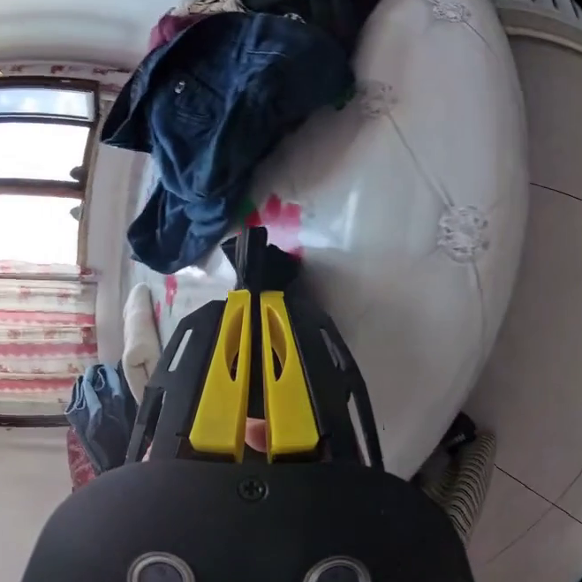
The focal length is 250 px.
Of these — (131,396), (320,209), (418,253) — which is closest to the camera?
(418,253)

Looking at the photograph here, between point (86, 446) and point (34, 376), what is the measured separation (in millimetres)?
1385

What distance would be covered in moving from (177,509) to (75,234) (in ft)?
7.249

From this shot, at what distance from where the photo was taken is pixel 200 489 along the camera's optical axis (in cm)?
4.1

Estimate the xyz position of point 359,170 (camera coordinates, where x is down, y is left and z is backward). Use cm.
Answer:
(-10.6, -6.5, -20.7)

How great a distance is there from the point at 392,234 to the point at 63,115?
7.645 feet

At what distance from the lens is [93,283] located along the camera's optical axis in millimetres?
1463

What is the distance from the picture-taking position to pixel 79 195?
1.365m

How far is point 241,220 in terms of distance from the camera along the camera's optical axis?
13.70 inches

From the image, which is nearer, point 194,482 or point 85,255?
point 194,482

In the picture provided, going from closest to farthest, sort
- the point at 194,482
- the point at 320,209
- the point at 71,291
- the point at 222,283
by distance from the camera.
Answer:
the point at 194,482 < the point at 320,209 < the point at 222,283 < the point at 71,291

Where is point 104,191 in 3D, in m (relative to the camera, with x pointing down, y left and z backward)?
(-0.747, 1.308, -1.365)

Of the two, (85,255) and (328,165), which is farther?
(85,255)

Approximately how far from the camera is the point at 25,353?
3.640ft

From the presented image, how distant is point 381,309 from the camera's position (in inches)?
7.52

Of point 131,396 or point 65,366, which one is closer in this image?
point 131,396

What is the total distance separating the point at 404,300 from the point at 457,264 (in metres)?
0.047

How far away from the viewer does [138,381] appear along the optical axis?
0.679 metres

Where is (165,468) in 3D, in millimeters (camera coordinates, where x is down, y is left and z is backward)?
(41, 26, -42)

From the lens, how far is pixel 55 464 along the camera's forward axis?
108.9cm

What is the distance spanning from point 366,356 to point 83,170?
2218 mm

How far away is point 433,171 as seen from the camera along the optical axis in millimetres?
157

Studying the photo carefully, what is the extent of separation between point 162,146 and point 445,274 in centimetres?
36.5
